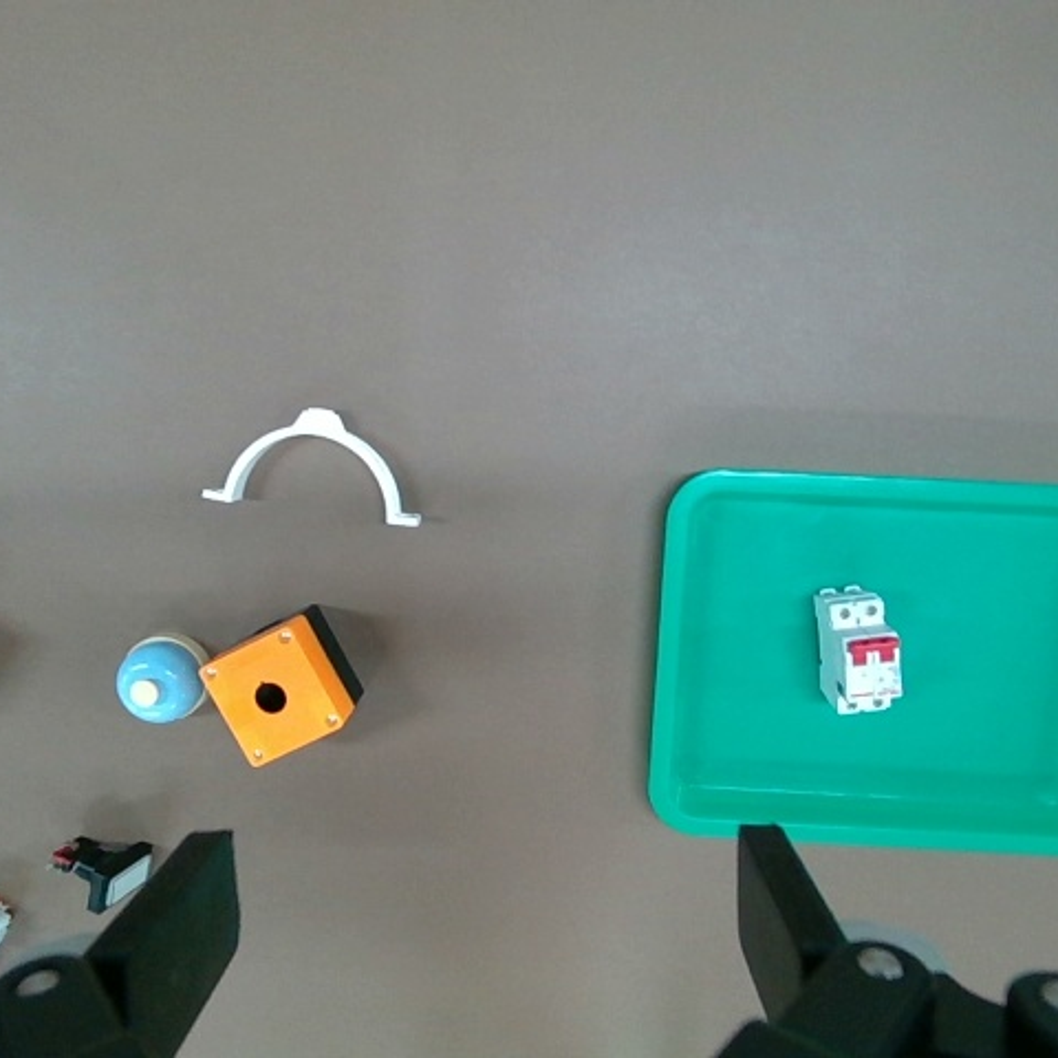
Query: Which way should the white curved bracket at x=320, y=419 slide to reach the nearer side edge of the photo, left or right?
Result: Left.
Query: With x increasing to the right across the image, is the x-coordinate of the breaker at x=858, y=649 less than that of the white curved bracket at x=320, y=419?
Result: No.
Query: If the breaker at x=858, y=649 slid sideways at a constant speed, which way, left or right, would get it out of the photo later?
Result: Left.
